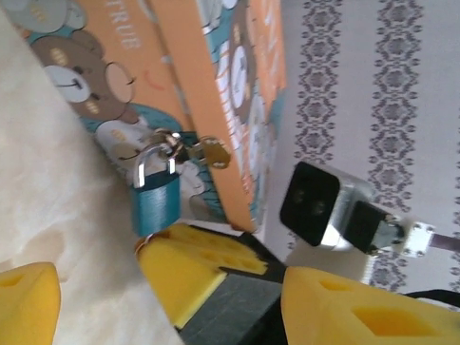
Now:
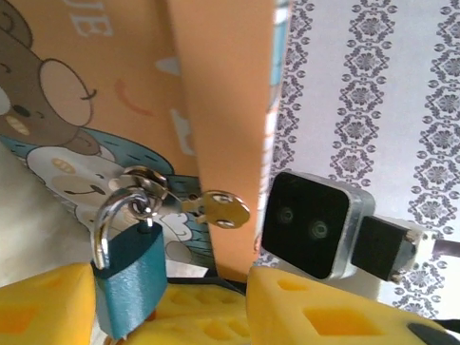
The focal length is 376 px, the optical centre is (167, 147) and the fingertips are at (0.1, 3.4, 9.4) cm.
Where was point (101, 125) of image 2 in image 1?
[138, 100]
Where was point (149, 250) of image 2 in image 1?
[169, 184]
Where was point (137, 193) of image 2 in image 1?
[163, 145]
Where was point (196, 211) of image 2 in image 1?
[199, 156]
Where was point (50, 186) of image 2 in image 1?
[109, 155]
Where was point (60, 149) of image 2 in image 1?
[116, 122]
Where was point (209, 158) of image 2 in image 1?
[198, 110]
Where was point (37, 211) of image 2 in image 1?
[100, 178]
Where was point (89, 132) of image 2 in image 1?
[132, 106]
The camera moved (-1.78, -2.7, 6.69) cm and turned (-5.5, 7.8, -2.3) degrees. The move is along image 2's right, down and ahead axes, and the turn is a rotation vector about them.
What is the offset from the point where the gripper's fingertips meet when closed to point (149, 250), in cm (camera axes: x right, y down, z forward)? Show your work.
Same point in image 1: (169, 184)
Lens distortion: small
With the camera's turn undone = (169, 184) rotated by (5.5, -7.8, 2.3) degrees = (117, 147)
Shift in y = 147 − 250 = -103 px
Pixels from centre = 147 − 147 = 0 px
Depth = (focal length × move down − pixels from centre × move ahead) ÷ shift = (376 × (-2.7) − 0 × 6.69) ÷ (-103) = (-1015.2 − 0) ÷ (-103) = -1015.2 ÷ (-103) = 9.9 cm
Right of the camera = (x − centre x) × depth ÷ focal length = (149 − 167) × 9.9 ÷ 376 = -0.5 cm
Down from the camera = (y − centre y) × depth ÷ focal length = (250 − 147) × 9.9 ÷ 376 = 2.7 cm
From the fingertips = (right, down, depth) − fingertips = (-0.5, 2.7, 9.9) − (0.1, 3.4, 9.4) = (-0.6, -0.7, 0.5) cm
If I closed now, would that point be between the fingertips? maybe
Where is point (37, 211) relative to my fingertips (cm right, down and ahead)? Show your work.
Same point in image 1: (100, 178)
Lens distortion: small
With the camera's turn undone = (100, 178) rotated by (5.5, -7.8, 2.3) degrees = (45, 138)
Shift in y = 138 − 211 = -73 px
Pixels from centre = 138 − 147 = -9 px
Depth = (focal length × move down − pixels from centre × move ahead) ÷ shift = (376 × (-2.7) − (-9) × 6.69) ÷ (-73) = (-1015.2 − (-60.21)) ÷ (-73) = -954.99 ÷ (-73) = 13.1 cm
Right of the camera = (x − centre x) × depth ÷ focal length = (37 − 167) × 13.1 ÷ 376 = -4.5 cm
Down from the camera = (y − centre y) × depth ÷ focal length = (211 − 147) × 13.1 ÷ 376 = 2.2 cm
From the fingertips = (right, down, depth) − fingertips = (-4.5, 2.2, 13.1) − (0.1, 3.4, 9.4) = (-4.6, -1.2, 3.7) cm
If I closed now, would that point be between the fingertips? no
